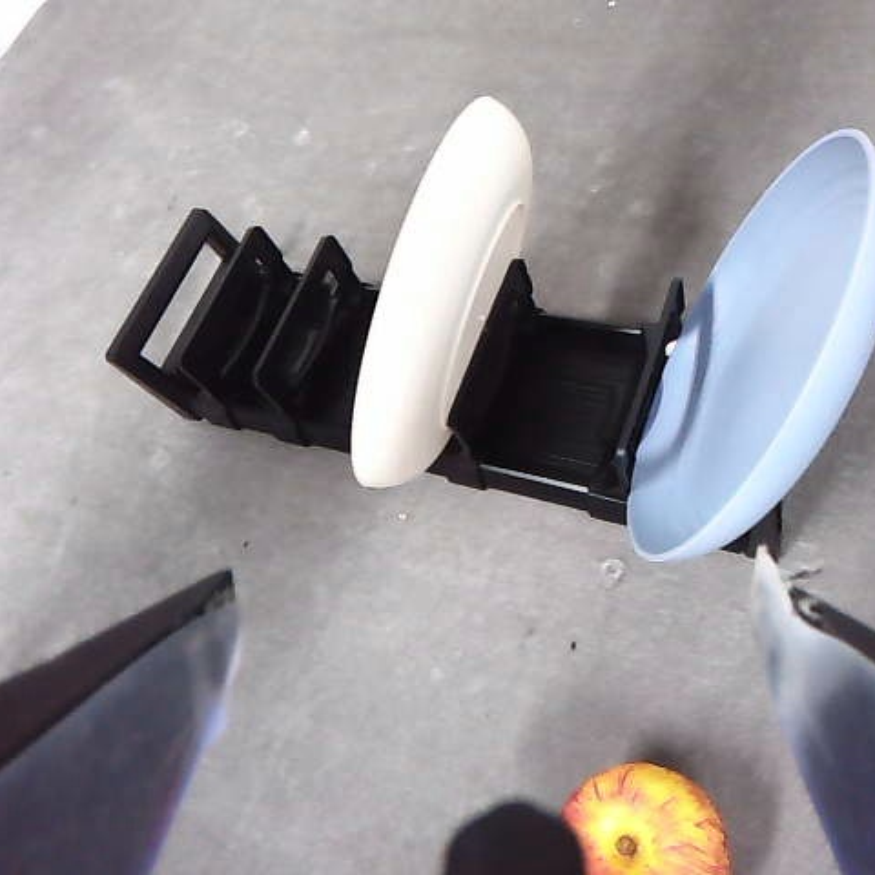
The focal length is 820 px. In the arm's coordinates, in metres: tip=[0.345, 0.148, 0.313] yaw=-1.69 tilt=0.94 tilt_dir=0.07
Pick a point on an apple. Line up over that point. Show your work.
Apple: pixel (642, 823)
Spot straight below the gripper: (646, 796)
Offset right in the picture ≈ -0.003 m
Offset up in the picture ≈ -0.009 m
Picture right, in the arm's axes = (cos(yaw), sin(yaw)) = (cos(-1.69), sin(-1.69)) = (-0.119, -0.993)
Picture up, in the arm's axes = (-sin(yaw), cos(yaw)) = (0.993, -0.119)
Move = offset right × picture right + offset up × picture up = -0.003 × (-0.119, -0.993) + (-0.009) × (0.993, -0.119) = (-0.009, 0.004) m
New position = tip + move = (0.345, 0.148) + (-0.009, 0.004) = (0.336, 0.152) m
Length of the move = √((-0.009)² + 0.004²) = 0.010 m
Lined up before the move (within 0.02 m)? 0.010 < 0.02, so yes
